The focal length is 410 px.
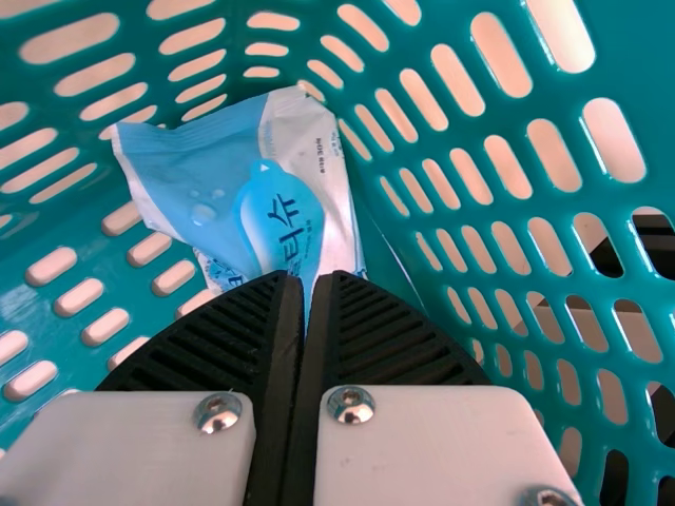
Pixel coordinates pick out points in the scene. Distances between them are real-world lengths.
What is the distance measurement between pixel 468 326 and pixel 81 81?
19.8cm

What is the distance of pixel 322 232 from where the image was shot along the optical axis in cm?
16.9

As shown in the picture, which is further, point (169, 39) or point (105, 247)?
point (105, 247)

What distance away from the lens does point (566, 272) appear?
0.496 ft

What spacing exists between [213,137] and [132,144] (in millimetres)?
31

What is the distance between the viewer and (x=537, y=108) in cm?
12.0

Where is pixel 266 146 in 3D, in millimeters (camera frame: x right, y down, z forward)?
(-29, -41, 167)

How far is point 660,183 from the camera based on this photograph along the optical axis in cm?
10.8

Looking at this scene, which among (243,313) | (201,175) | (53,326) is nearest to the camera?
(243,313)

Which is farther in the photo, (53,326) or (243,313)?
(53,326)

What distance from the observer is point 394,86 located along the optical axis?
0.504 ft

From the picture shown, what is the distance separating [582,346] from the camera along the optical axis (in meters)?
0.162

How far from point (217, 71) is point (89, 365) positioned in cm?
14.4

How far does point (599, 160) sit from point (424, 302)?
13.9 centimetres

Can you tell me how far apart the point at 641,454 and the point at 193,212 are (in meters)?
0.190

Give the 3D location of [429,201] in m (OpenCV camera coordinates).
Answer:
(0.042, -0.020, 0.188)

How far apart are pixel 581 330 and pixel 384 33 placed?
0.453 feet

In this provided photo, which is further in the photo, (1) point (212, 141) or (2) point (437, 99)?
(1) point (212, 141)

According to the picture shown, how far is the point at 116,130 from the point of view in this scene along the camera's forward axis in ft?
0.470

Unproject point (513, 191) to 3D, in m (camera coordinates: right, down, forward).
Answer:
(0.063, -0.020, 0.148)

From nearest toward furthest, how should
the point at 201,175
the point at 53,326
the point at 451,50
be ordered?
the point at 451,50, the point at 201,175, the point at 53,326

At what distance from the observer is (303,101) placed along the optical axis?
0.175 metres

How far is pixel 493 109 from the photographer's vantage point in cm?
13.2
